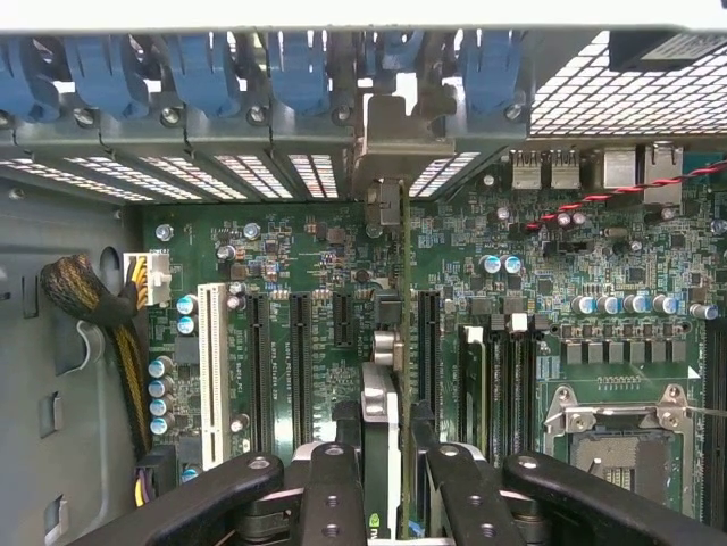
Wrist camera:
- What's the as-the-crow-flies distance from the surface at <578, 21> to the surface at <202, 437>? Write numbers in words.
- eight inches
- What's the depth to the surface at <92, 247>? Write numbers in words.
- seven inches
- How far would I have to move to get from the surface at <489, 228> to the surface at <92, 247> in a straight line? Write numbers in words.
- seven inches
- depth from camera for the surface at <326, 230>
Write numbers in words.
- eight inches
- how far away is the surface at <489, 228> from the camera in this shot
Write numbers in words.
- nine inches
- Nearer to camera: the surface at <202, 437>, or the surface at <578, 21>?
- the surface at <578, 21>
